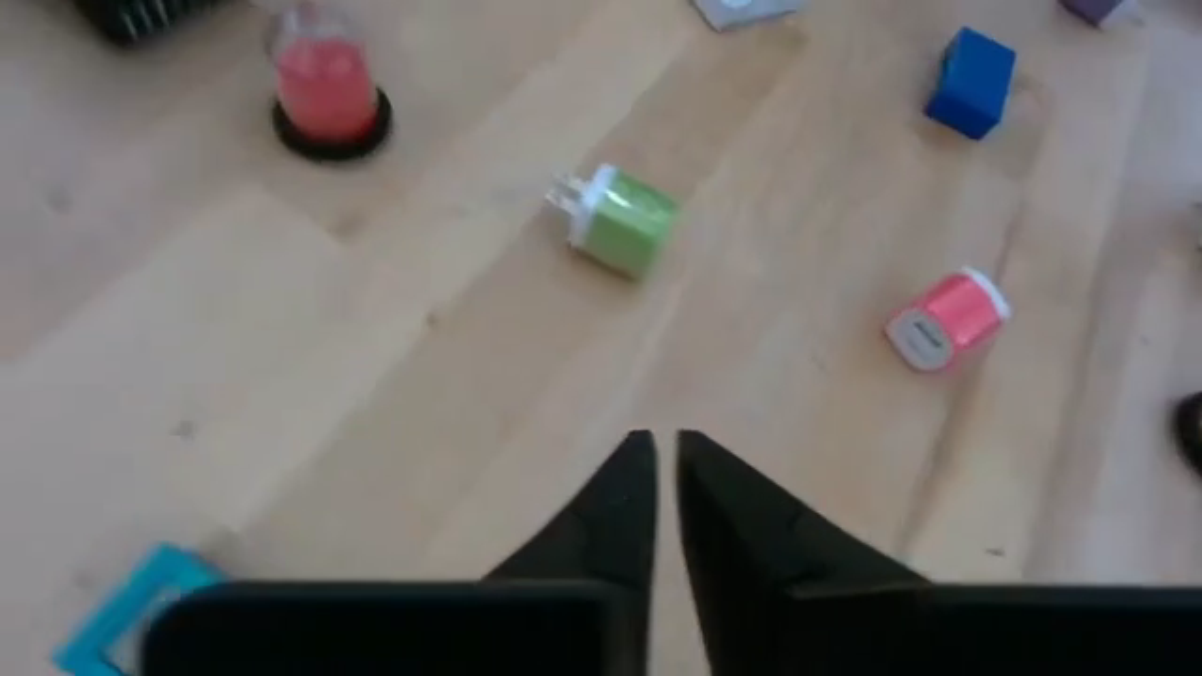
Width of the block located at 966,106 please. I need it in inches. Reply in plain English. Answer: 1.5 inches wide.
